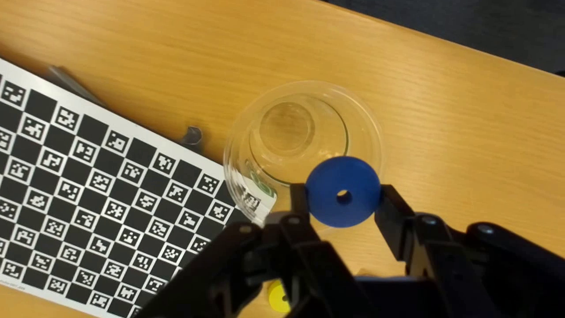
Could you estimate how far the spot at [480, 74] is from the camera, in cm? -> approximately 28.5 cm
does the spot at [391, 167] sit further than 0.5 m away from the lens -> no
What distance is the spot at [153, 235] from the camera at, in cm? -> approximately 29.4 cm
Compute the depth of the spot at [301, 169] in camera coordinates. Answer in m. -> approximately 0.285 m
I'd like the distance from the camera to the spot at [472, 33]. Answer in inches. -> approximately 48.6 in
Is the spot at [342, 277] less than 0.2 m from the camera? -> yes
